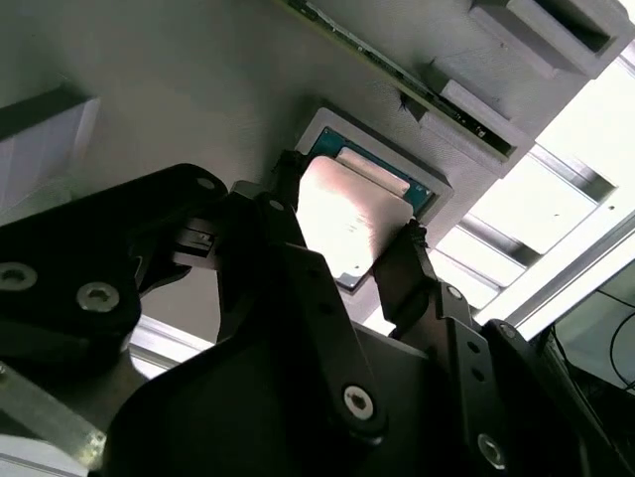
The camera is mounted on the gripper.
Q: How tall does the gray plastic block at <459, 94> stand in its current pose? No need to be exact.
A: 24 mm
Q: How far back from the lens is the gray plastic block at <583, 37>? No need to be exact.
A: 108 mm
